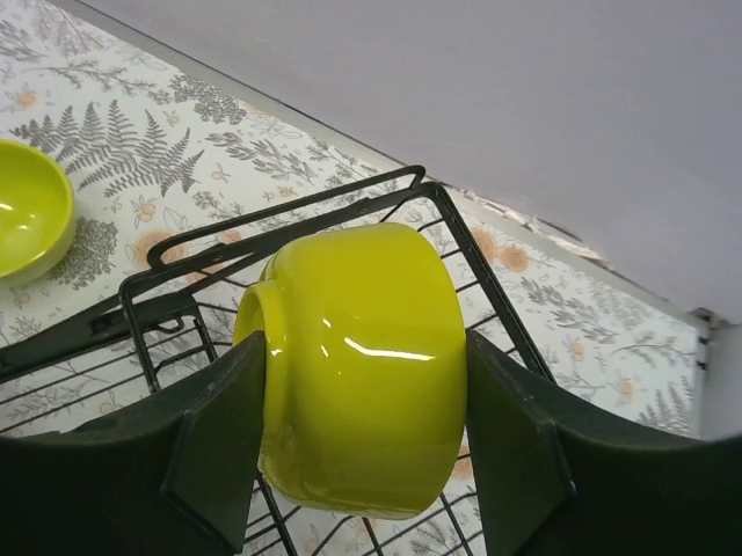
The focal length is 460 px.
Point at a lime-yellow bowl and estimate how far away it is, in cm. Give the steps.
Location: (37, 199)
Edge pixels: (37, 151), (37, 277)
Size in the image = 277 - 151 = 126 px
Physical size ≈ 9.2 cm
Distance = focal length * physical size / size in the image = 460 * 9.2 / 126 = 33.6 cm
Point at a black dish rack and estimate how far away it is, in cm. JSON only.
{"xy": [171, 301], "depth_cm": 29.0}
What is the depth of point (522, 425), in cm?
8.8
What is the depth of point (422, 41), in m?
0.367
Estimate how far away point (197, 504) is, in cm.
8.3
